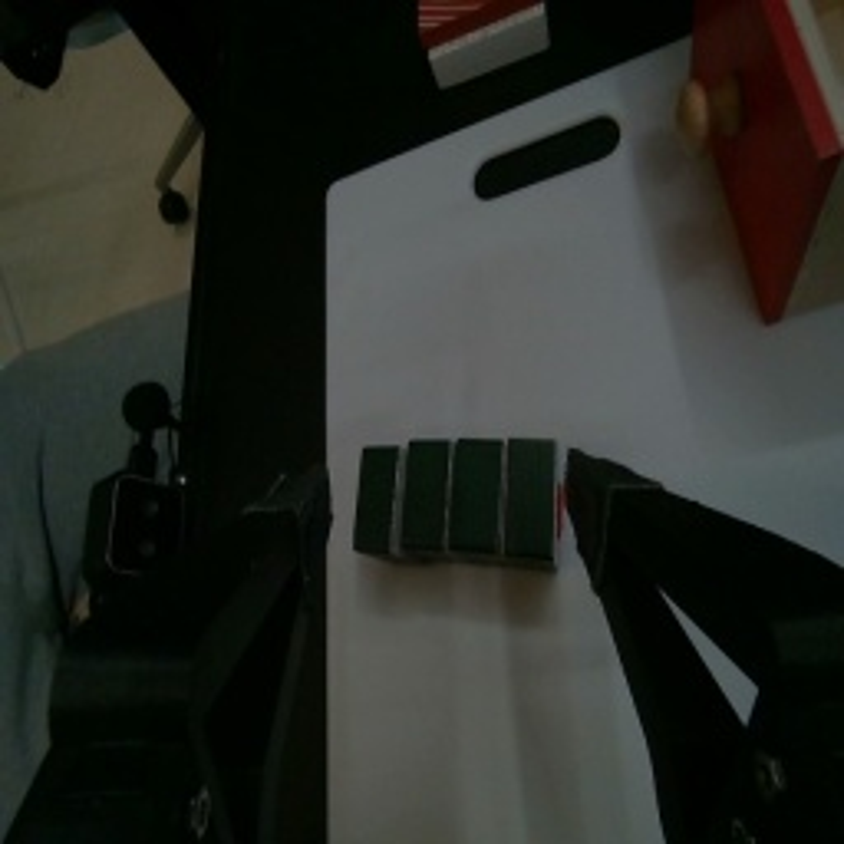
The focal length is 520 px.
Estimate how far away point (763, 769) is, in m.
0.075
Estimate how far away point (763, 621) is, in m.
0.073
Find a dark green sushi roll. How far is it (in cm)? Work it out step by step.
Position in the image: (463, 502)
Opposite edges: (453, 495), (499, 496)
Apparent size = √((499 - 453)² + (496 - 495)²) = 46 px
Physical size ≈ 1.9 cm
Depth = focal length × physical size / apparent size = 520 × 1.9 / 46 = 21.5 cm
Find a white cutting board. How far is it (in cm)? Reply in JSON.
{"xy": [496, 298], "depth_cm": 25.9}
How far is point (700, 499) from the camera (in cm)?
20.7
